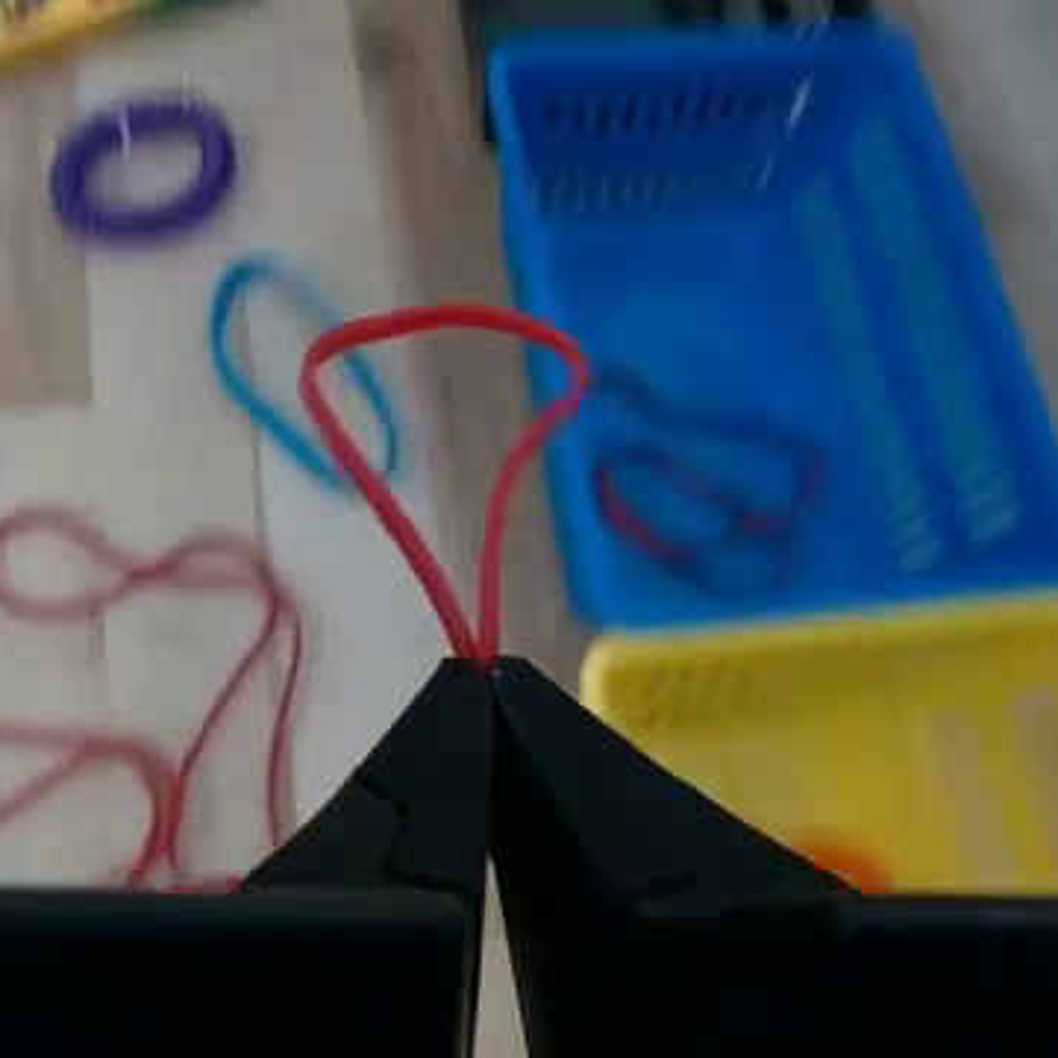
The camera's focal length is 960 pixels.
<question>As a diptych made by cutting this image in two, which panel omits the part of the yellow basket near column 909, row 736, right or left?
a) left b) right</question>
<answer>a</answer>
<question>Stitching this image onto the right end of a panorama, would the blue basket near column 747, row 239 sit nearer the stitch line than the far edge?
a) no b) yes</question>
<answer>a</answer>
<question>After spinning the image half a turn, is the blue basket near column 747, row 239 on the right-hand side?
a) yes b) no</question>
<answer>b</answer>
